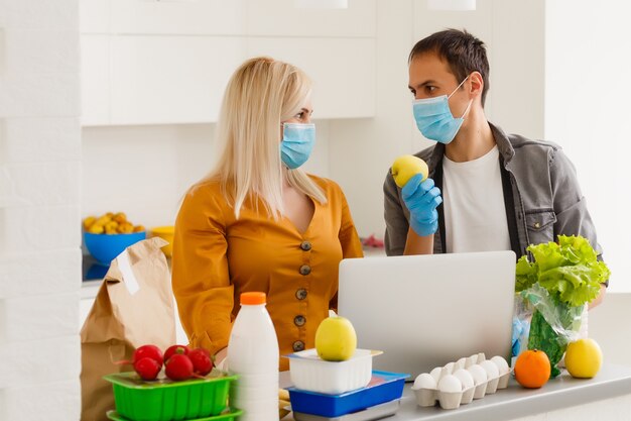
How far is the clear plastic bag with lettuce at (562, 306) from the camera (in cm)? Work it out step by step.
Endpoints: (573, 235), (514, 361)
Actual span ≈ 29.5 cm
Span in pixels = √((573 − 514)² + (361 − 235)²) = 139 px
Focal length ≈ 1520 px
Distance = focal length × actual span ÷ span in pixels = 1520 × 29.5 ÷ 139 = 322.6 cm
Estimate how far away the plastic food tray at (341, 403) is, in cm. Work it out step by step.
Endpoints: (290, 401), (408, 377)
Actual span ≈ 23.0 cm
Span in pixels = √((408 − 290)² + (401 − 377)²) = 120 px
Distance = focal length × actual span ÷ span in pixels = 1520 × 23.0 ÷ 120 = 291.3 cm
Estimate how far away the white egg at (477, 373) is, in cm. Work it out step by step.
Endpoints: (473, 364), (484, 383)
Actual span ≈ 4.4 cm
Span in pixels = √((484 − 473)² + (383 − 364)²) = 22 px
Distance = focal length × actual span ÷ span in pixels = 1520 × 4.4 ÷ 22 = 304.0 cm
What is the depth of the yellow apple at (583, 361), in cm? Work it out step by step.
Endpoints: (583, 338), (583, 379)
Actual span ≈ 8.5 cm
Span in pixels = 379 − 338 = 41 px
Distance = focal length × actual span ÷ span in pixels = 1520 × 8.5 ÷ 41 = 315.1 cm
